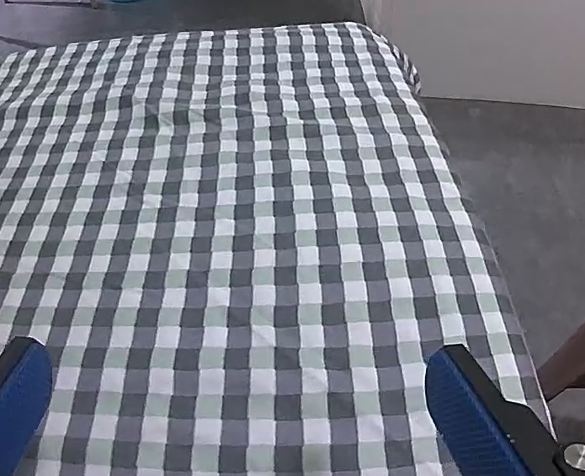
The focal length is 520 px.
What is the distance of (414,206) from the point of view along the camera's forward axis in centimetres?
24.9

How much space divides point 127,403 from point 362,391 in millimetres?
86

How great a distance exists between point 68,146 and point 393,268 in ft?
0.65

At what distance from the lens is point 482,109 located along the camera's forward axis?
48.51 inches

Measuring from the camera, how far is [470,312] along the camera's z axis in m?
0.20

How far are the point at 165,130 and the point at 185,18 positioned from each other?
1546 mm

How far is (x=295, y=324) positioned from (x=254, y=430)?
4.8cm

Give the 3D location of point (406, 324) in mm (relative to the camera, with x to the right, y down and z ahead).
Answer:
(46, 35, 203)

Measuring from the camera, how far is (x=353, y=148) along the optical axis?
0.916 ft

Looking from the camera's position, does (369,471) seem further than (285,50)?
No

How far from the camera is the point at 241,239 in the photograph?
0.24 meters

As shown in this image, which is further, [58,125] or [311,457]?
[58,125]

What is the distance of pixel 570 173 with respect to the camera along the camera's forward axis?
1.07m

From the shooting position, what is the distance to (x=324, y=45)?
0.36 metres

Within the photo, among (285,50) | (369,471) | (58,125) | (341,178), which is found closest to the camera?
(369,471)

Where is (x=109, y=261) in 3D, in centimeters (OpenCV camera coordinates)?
(-8.3, 1.1, 22.6)

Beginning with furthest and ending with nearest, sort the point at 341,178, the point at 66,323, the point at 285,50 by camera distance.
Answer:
the point at 285,50 > the point at 341,178 > the point at 66,323

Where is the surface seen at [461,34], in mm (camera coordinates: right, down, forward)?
(406, -467, 1106)

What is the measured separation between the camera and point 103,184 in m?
0.26

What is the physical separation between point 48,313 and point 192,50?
0.23 metres

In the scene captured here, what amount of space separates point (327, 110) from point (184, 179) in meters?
0.10

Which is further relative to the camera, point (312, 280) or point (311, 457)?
point (312, 280)

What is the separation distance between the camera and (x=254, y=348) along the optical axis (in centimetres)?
19.6
